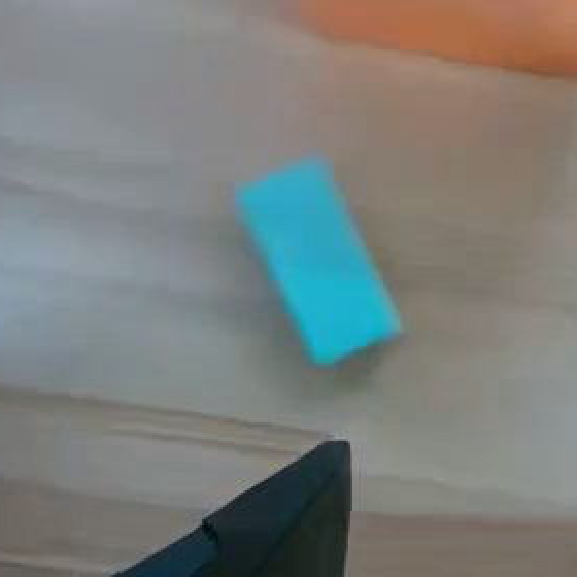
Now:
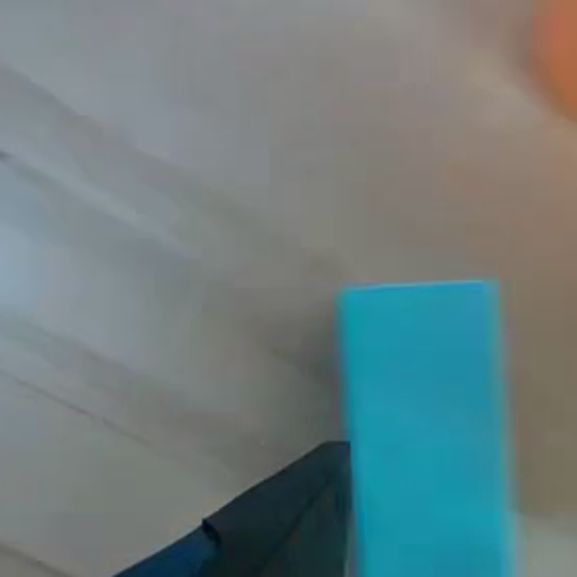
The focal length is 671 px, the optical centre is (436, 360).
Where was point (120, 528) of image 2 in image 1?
[178, 369]
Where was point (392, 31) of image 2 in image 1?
[216, 33]
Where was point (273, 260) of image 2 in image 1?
[201, 191]
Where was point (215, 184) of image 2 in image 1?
[153, 161]
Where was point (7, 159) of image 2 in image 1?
[39, 190]
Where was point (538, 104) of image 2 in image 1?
[317, 41]
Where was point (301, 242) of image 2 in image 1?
[213, 175]
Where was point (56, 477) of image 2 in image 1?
[133, 352]
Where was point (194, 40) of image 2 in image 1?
[109, 84]
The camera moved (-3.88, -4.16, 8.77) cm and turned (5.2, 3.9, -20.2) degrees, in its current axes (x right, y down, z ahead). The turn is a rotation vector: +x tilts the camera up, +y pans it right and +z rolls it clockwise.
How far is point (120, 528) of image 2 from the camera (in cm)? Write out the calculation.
Match in image 1: (178, 369)
Lens distortion: small
With the camera's turn undone = (178, 369) rotated by (-5.2, -3.9, 20.2) degrees = (128, 329)
Parallax in y = 329 - 528 = -199 px
Pixels from centre = 329 - 360 = -31 px
Depth = (focal length * move down - pixels from centre * move ahead) / parallax = (671 * (-4.16) - (-31) * 8.77) / (-199) = (-2791.36 - (-271.87)) / (-199) = -2519.49 / (-199) = 12.7 cm
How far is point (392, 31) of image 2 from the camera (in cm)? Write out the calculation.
Match in image 1: (216, 33)
Lens distortion: small
With the camera's turn undone = (216, 33) rotated by (-5.2, -3.9, 20.2) degrees = (290, 38)
Parallax in x = 290 - 392 = -102 px
Pixels from centre = 290 - 436 = -146 px
Depth = (focal length * move right - pixels from centre * move ahead) / parallax = (671 * (-3.88) - (-146) * 8.77) / (-102) = (-2603.48 - (-1280.42)) / (-102) = -1323.06 / (-102) = 13.0 cm
